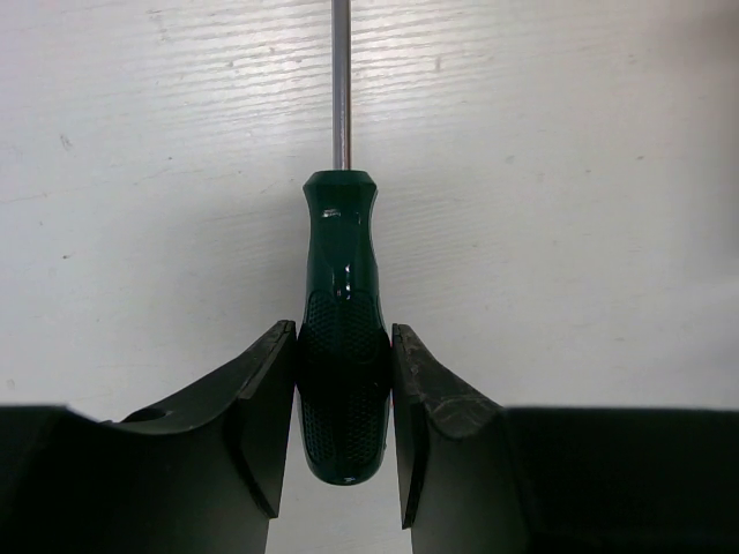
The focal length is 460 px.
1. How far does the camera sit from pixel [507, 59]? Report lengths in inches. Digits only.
7.9
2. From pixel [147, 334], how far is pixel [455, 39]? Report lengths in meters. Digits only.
0.199
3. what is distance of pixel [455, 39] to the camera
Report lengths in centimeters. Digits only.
19.6
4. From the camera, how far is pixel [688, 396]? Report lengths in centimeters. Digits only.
26.6
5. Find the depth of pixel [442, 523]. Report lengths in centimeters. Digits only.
6.6
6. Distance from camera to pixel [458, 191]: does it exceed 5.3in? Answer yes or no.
yes
